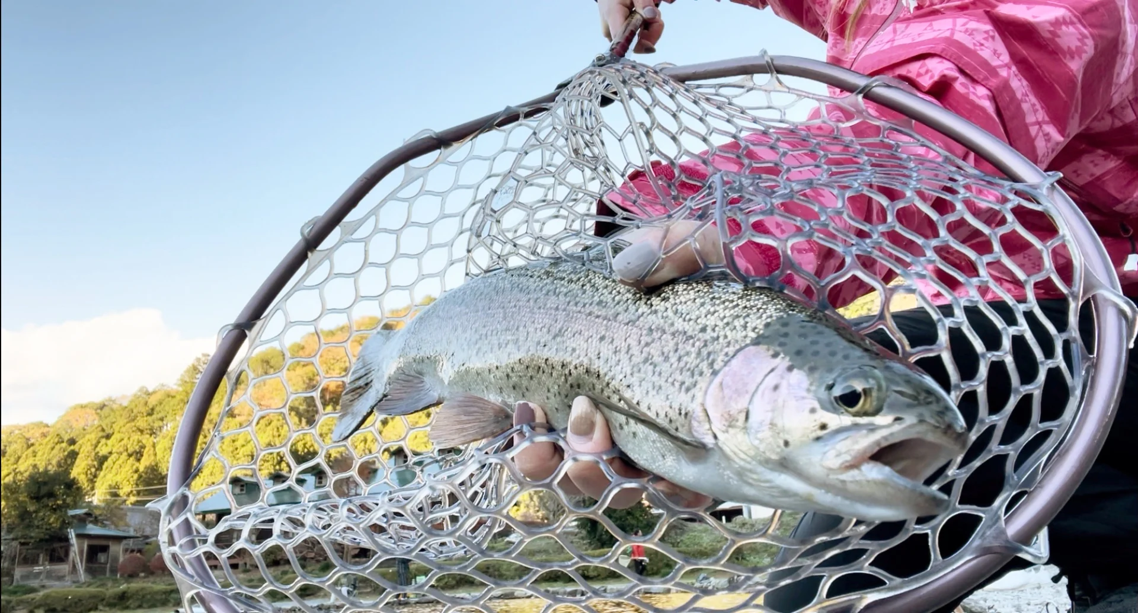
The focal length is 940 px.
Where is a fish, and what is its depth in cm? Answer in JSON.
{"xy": [674, 388], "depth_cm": 57.6}
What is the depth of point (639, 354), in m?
0.610
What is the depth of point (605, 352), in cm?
63.4
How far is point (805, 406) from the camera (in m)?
0.503
